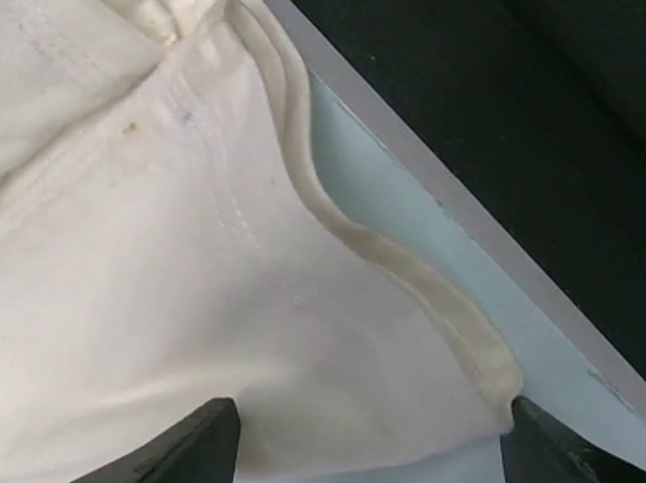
### Along the direction of approach, how far does the cream t-shirt at (121,268) lie ahead of the tips? Answer in centimetres. Leave out the unit.
2.5

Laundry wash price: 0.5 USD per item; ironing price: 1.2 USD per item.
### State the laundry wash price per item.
0.5 USD

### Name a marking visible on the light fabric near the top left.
a small brown stain

### Should the hand be moved left or right to match up with the cream t-shirt at (121,268)?
left

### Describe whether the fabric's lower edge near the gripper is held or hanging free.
held by the gripper

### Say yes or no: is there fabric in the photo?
yes

